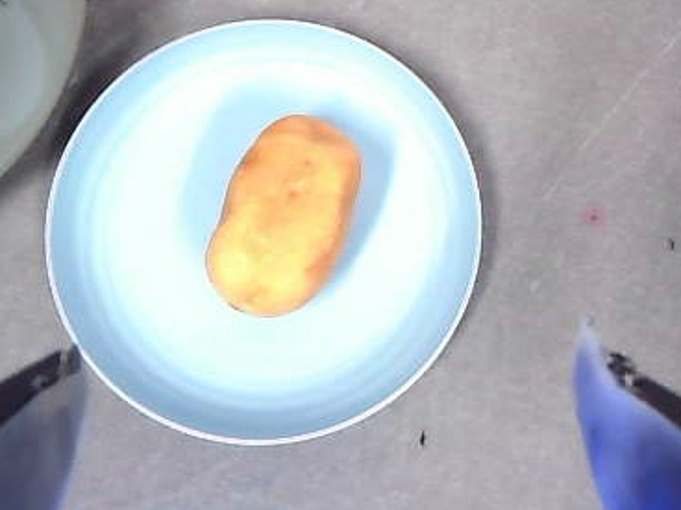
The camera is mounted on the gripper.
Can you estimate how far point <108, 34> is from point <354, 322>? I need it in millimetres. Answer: Around 199 mm.
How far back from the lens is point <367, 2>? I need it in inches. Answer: About 16.9 in from the camera.
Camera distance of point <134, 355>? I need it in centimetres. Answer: The depth is 38.8 cm.
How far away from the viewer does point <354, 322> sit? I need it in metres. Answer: Point <354, 322> sits about 0.394 m away.
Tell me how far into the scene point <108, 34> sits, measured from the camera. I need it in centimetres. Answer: The camera is 43.0 cm from point <108, 34>.
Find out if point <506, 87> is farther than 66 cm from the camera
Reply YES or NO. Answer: NO
